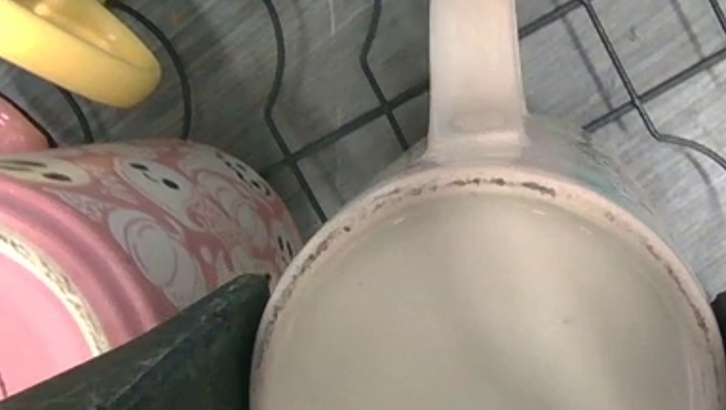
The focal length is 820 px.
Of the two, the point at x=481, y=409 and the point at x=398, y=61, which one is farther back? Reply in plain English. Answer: Probably the point at x=398, y=61.
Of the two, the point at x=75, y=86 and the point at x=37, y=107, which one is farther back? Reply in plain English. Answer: Probably the point at x=37, y=107.
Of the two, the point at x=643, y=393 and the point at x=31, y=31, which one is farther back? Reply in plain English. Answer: Probably the point at x=31, y=31.
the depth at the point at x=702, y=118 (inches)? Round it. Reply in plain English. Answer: 10 in, roughly.
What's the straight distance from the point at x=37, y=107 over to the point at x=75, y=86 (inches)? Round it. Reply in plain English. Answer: I get 4 in.
